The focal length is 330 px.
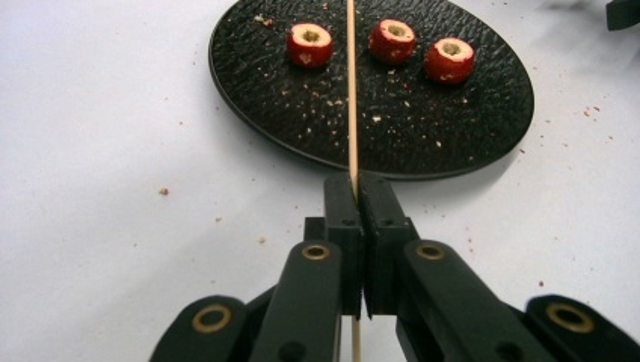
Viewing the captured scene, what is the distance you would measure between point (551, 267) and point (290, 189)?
0.137 meters

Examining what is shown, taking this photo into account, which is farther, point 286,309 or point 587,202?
point 587,202

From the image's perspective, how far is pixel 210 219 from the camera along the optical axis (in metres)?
0.158

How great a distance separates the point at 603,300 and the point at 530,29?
0.834 feet

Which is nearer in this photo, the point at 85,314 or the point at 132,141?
the point at 85,314

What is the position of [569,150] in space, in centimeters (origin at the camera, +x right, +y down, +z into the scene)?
(16.4, -2.1, 21.3)

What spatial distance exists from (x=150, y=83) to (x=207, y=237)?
0.388 feet

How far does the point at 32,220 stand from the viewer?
0.149 meters

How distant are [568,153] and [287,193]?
184 mm

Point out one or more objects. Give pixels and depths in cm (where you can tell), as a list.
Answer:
- skewer [350, 83]
- plate [287, 113]: 18.3 cm

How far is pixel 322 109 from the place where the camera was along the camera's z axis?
194mm

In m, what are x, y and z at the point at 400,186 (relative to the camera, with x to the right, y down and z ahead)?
(0.044, 0.003, 0.182)

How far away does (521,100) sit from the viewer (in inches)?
8.05

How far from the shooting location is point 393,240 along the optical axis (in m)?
0.076

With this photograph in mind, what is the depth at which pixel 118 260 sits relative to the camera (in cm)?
14.3

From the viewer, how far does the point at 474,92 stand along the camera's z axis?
0.712 ft

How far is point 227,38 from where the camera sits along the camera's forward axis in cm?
20.9

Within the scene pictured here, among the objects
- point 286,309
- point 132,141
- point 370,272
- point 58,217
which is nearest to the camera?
point 286,309
